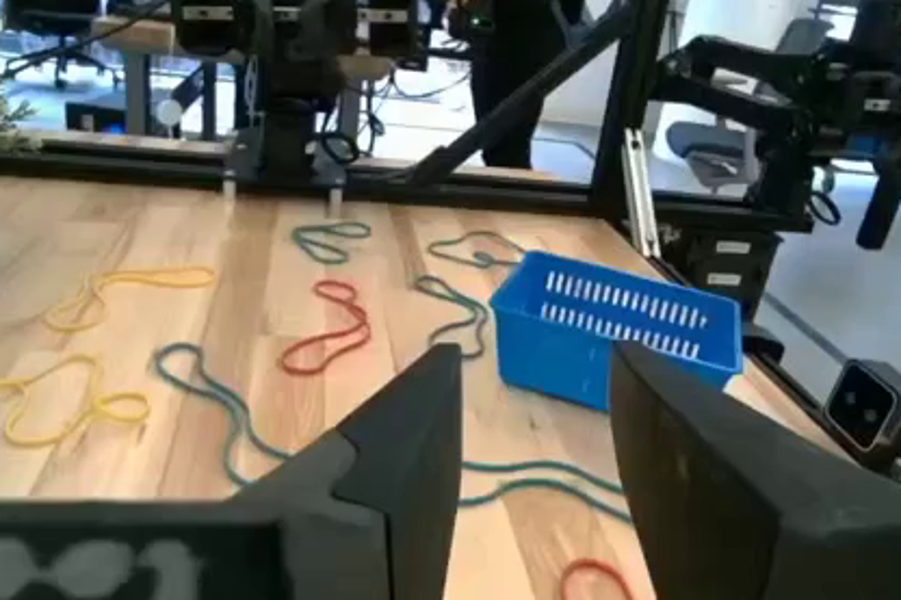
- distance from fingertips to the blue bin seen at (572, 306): 423 mm
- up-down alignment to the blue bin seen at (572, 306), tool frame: down by 163 mm
